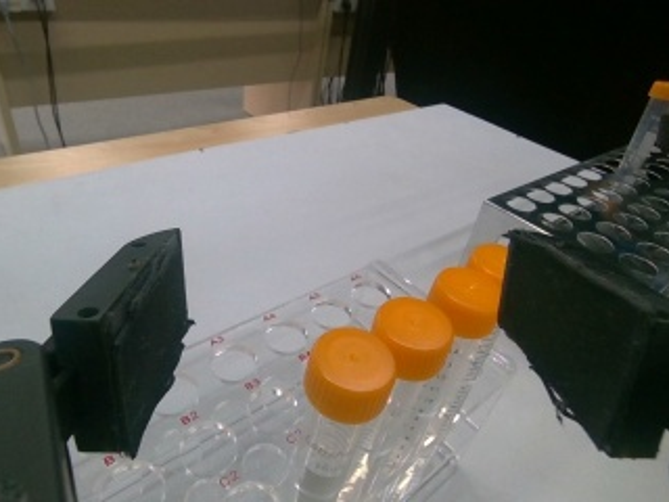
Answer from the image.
Q1. How wide does the orange cap seen at x=350, y=369 measure?
A1. It's about 2.0 centimeters across.

Q2. What's the camera's distance to the orange cap seen at x=350, y=369?
A2. Looks like 10.4 centimeters.

